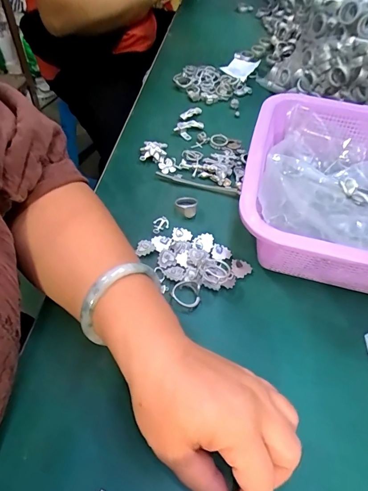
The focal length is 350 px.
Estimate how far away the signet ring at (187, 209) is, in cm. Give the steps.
Opposite edges: (174, 204), (197, 204)
True size ≈ 2.5 cm
Apparent size = 197 - 174 = 23 px
Distance from the camera = focal length · true size / apparent size = 350 · 2.5 / 23 = 38.0 cm
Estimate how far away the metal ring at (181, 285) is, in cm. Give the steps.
Opposite edges: (170, 294), (199, 294)
True size ≈ 2.5 cm
Apparent size = 199 - 170 = 29 px
Distance from the camera = focal length · true size / apparent size = 350 · 2.5 / 29 = 30.2 cm
